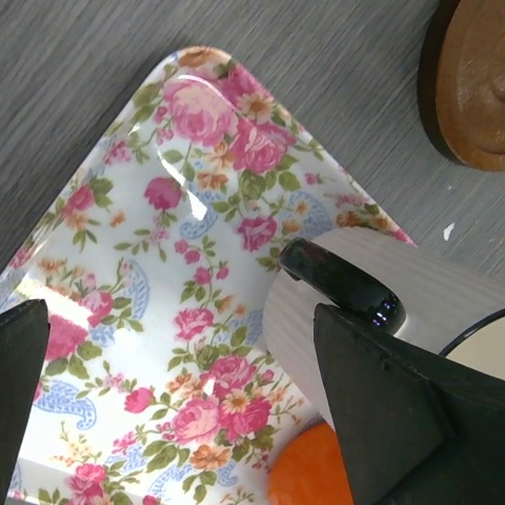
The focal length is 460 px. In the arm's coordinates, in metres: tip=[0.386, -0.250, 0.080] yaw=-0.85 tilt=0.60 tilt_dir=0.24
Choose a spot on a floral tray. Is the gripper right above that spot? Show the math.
Floral tray: at (169, 410)
Going straight down, the gripper lands at: (142, 253)
Gap right in the image ≈ 0.012 m
Gap up in the image ≈ -0.091 m
Image right, in the arm's axes = (cos(yaw), sin(yaw)) = (cos(-0.85), sin(-0.85)) = (0.660, -0.751)
Image up, in the arm's axes = (-sin(yaw), cos(yaw)) = (0.751, 0.660)
Move = gap right × image right + gap up × image up = 0.012 × (0.660, -0.751) + (-0.091) × (0.751, 0.660) = (-0.060, -0.069) m
Goal = tip + move = (0.386, -0.250) + (-0.060, -0.069) = (0.326, -0.319) m
Length of the move = √((-0.060)² + (-0.069)²) = 0.091 m
Lined up (within 0.02 m)? 0.091 ≥ 0.02, so no
